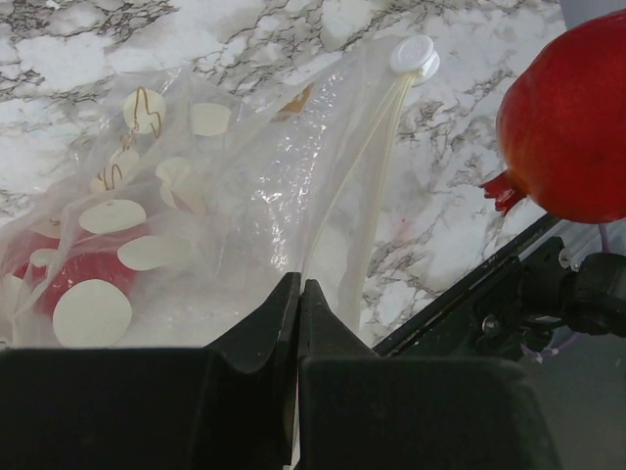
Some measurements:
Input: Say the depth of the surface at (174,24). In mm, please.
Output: Around 325 millimeters.
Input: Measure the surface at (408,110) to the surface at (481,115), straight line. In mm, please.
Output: Around 122 millimeters.
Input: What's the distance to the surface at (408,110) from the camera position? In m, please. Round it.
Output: Around 0.44 meters.
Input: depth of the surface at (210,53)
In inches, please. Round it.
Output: Around 13 inches.
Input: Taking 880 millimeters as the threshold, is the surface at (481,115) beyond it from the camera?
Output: No.
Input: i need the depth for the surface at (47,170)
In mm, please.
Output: Around 286 millimeters.
